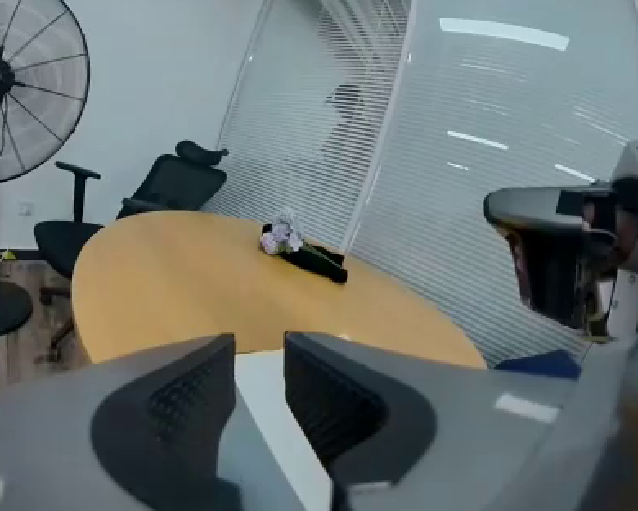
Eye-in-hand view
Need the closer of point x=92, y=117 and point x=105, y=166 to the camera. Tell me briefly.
Of point x=92, y=117 and point x=105, y=166, the lower depth value goes to point x=92, y=117.
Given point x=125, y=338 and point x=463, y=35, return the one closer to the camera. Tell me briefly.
Between point x=463, y=35 and point x=125, y=338, the nearer to the camera turns out to be point x=125, y=338.
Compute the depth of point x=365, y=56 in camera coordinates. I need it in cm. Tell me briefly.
Looking through the camera, point x=365, y=56 is about 101.2 cm away.
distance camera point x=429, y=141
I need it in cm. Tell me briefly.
The z-distance from the camera to point x=429, y=141 is 94.6 cm.
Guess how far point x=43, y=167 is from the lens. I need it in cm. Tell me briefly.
Point x=43, y=167 sits 79.3 cm from the camera.
